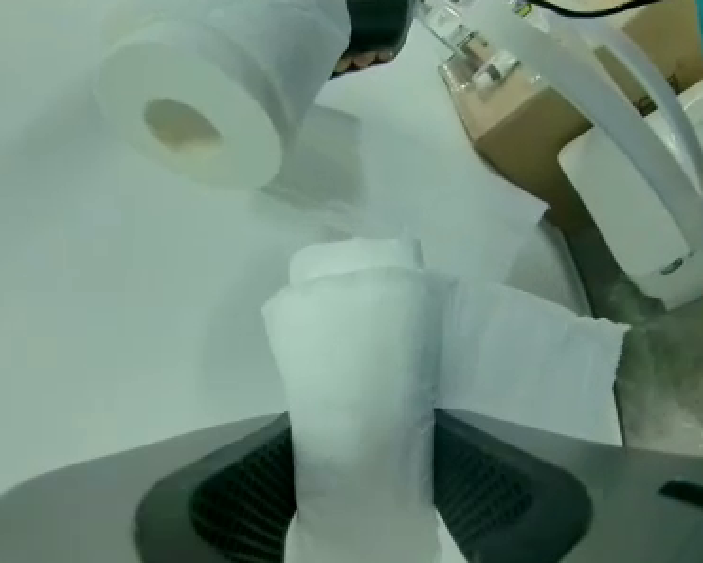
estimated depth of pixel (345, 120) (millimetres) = 398
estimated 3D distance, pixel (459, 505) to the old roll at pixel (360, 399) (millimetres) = 54
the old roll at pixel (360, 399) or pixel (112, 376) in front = old roll at pixel (360, 399)
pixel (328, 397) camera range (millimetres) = 103
